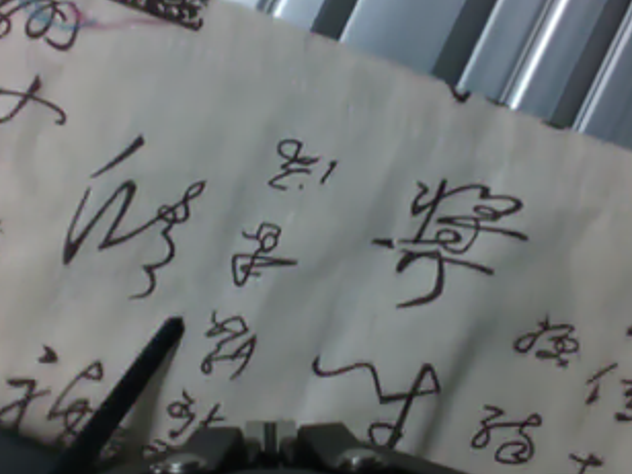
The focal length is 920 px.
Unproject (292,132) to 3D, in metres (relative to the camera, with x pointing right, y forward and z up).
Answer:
(-0.007, 0.282, 0.032)

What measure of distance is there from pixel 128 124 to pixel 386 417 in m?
0.119

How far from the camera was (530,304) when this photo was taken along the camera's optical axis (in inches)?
11.30

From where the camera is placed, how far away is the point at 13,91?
0.907 ft

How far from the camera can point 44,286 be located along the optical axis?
11.02 inches

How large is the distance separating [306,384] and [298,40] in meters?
0.105

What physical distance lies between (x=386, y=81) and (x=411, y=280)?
0.061 m

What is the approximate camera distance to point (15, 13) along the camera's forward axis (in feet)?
0.903

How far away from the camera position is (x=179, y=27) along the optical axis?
27.8 centimetres

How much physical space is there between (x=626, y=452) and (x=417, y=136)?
0.380ft

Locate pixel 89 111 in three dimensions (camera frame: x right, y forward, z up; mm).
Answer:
(-69, 278, 38)

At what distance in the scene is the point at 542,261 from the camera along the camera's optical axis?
286 millimetres

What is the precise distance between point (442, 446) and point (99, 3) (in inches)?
6.68

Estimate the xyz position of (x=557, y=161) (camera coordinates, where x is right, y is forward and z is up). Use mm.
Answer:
(74, 285, 23)

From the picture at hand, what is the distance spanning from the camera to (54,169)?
27.8 centimetres

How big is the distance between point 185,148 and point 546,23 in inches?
4.69

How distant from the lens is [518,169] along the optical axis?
0.935 feet

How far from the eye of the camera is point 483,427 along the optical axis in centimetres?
28.8
